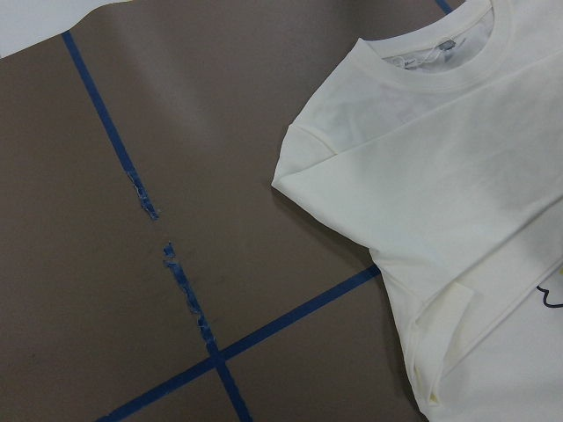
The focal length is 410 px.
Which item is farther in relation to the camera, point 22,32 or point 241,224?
point 22,32

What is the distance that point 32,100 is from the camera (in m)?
0.438

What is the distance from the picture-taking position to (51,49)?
1.501 feet

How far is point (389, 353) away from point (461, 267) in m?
0.103

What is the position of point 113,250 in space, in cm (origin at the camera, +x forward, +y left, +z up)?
(38.7, 15.9, -3.5)

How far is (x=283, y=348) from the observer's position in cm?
35.9

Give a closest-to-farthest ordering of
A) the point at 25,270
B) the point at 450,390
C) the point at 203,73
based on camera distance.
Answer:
the point at 450,390
the point at 25,270
the point at 203,73

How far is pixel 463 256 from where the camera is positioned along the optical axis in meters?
0.377

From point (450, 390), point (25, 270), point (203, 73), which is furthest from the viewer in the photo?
point (203, 73)

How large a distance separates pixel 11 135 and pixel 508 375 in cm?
53.0

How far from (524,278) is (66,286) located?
421mm

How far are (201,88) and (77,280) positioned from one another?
0.230 metres

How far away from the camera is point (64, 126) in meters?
0.428

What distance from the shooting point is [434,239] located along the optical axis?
38.3cm

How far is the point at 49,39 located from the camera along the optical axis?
1.515 ft

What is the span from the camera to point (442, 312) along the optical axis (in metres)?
0.361

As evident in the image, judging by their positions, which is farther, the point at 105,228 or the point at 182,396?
the point at 105,228

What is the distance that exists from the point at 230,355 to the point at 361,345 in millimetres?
115

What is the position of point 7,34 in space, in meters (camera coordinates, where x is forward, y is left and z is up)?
(0.466, 0.315, 0.205)

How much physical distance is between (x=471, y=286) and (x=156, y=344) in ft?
0.942

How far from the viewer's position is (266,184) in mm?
406

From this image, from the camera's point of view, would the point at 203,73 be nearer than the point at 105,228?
No

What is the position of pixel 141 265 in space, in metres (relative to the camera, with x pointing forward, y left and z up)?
(0.383, 0.131, -0.048)
